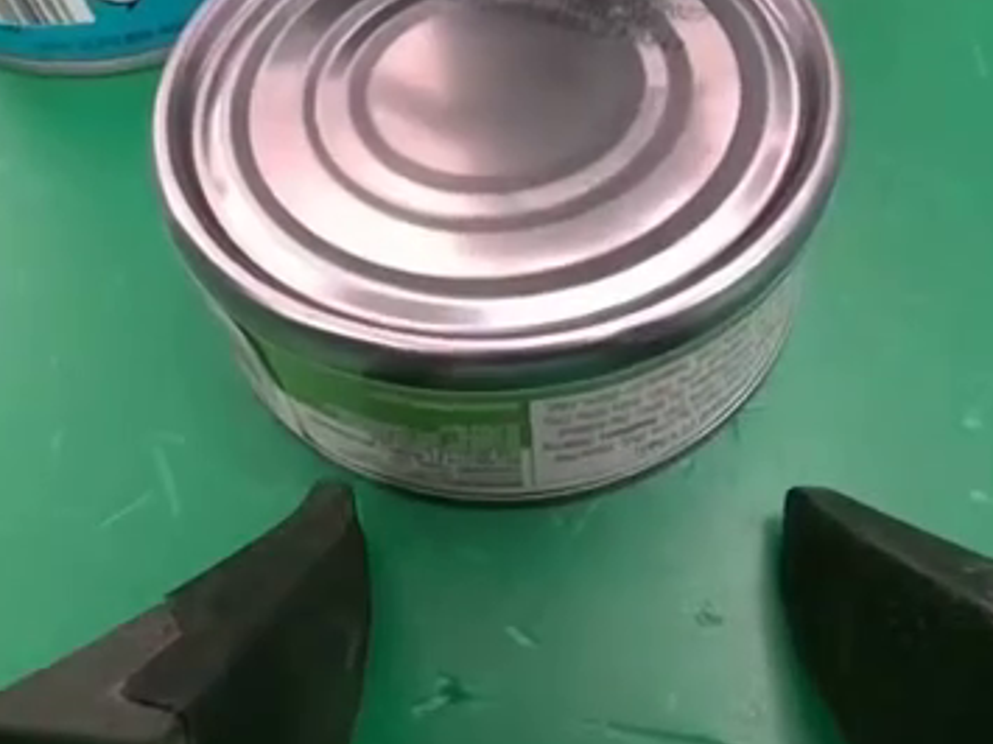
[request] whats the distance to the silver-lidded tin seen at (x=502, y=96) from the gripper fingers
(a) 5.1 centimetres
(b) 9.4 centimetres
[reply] a
